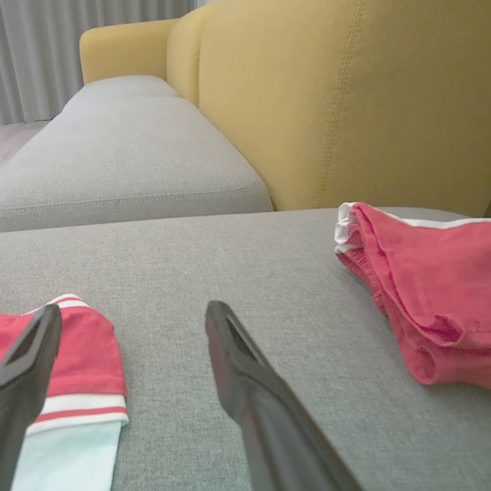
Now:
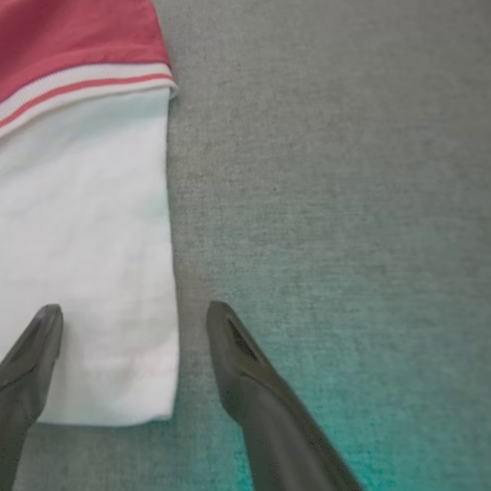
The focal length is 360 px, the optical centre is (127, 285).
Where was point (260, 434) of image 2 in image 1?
on the gripper
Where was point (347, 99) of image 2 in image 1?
[228, 438]
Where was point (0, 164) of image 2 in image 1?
out of view
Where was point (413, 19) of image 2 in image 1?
[278, 356]
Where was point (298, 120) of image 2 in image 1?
[192, 457]
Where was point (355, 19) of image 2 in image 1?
hidden
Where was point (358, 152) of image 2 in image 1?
out of view
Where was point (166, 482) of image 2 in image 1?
out of view
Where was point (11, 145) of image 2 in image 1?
out of view
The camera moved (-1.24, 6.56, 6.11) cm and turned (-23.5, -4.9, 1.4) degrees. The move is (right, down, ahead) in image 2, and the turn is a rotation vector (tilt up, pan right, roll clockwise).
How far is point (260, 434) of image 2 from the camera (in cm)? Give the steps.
Same point in image 1: it moves with the camera, so can't triangulate
Depth by eye ≈ 7.0 cm
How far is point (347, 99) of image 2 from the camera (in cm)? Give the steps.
Same point in image 1: (228, 438)
Lens distortion: small
Without the rotation = (228, 438) rotated by (23.5, 4.9, -1.4) degrees = (255, 281)
Disparity in y = 281 - 99 = 182 px
Pixels from centre = 281 - 285 = -4 px
Depth = (focal length * move down - pixels from centre * move ahead) / disparity = (360 * 6.56 - (-4) * 6.11) / 182 = (2361.6 - (-24.44)) / 182 = 2386.04 / 182 = 13.1 cm
